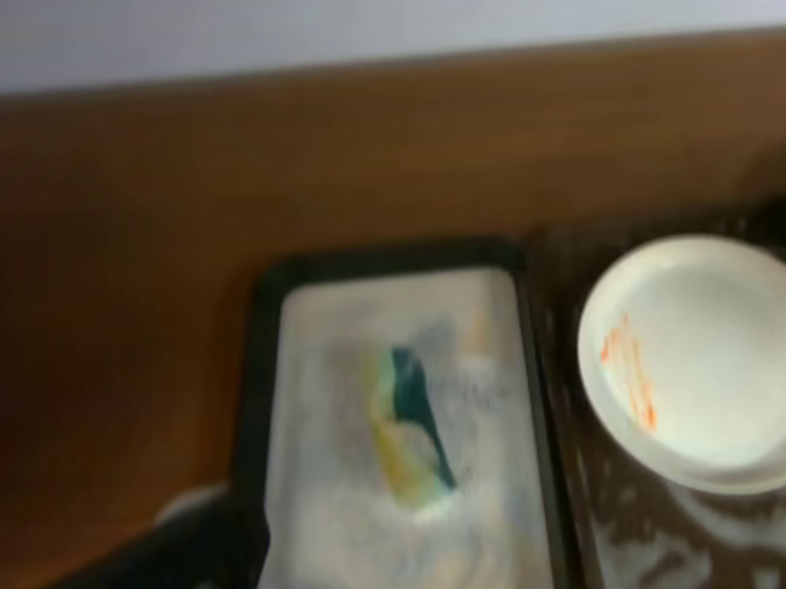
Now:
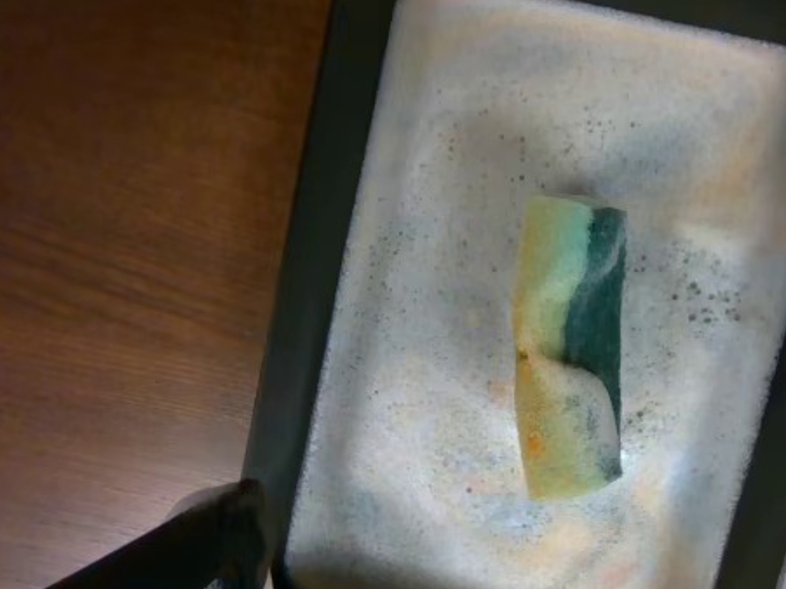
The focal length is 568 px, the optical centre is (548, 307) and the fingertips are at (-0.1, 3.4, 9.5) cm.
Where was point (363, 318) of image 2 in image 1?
[286, 471]
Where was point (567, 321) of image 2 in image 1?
[394, 400]
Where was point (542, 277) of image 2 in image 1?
[375, 385]
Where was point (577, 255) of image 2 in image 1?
[391, 370]
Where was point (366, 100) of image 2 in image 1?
[272, 353]
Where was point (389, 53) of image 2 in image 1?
[281, 329]
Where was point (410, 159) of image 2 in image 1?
[301, 375]
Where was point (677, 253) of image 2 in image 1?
[459, 373]
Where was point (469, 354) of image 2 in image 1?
[356, 470]
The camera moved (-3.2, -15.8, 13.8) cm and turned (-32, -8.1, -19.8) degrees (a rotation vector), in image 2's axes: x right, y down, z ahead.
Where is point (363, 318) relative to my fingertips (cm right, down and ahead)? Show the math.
Match in image 1: (286, 471)
Lens distortion: small
Corrected for the turn = (286, 471) rotated by (32, 8.1, 19.8) degrees = (387, 66)
Disparity in y = 66 − 318 = -252 px
Pixels from centre = 66 − 307 = -241 px
Depth = (focal length × move down − pixels from centre × move ahead) ÷ disparity = (568 × (-15.8) − (-241) × 13.8) ÷ (-252) = (-8974.4 − (-3325.8)) ÷ (-252) = -5648.6 ÷ (-252) = 22.4 cm
Right of the camera = (x − centre x) × depth ÷ focal length = (363 − 548) × 22.4 ÷ 568 = -7.3 cm
Down from the camera = (y − centre y) × depth ÷ focal length = (318 − 307) × 22.4 ÷ 568 = 0.4 cm
Offset = (right, down, depth) − fingertips = (-7.3, 0.4, 22.4) − (-0.1, 3.4, 9.5) = (-7.2, -3.0, 12.9) cm
Would closing now pinch that exact spot? no
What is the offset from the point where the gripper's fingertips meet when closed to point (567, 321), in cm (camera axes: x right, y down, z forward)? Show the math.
Match in image 1: (394, 400)
Lens distortion: small
Corrected for the turn = (394, 400) rotated by (32, 8.1, 19.8) degrees = (503, 28)
Disparity in y = 28 − 321 = -293 px
Pixels from centre = 28 − 307 = -279 px
Depth = (focal length × move down − pixels from centre × move ahead) ÷ disparity = (568 × (-15.8) − (-279) × 13.8) ÷ (-293) = (-8974.4 − (-3850.2)) ÷ (-293) = -5124.2 ÷ (-293) = 17.5 cm
Right of the camera = (x − centre x) × depth ÷ focal length = (567 − 548) × 17.5 ÷ 568 = 0.6 cm
Down from the camera = (y − centre y) × depth ÷ focal length = (321 − 307) × 17.5 ÷ 568 = 0.4 cm
Offset = (right, down, depth) − fingertips = (0.6, 0.4, 17.5) − (-0.1, 3.4, 9.5) = (0.7, -3.0, 8.0) cm
Would closing now pinch that exact spot? no
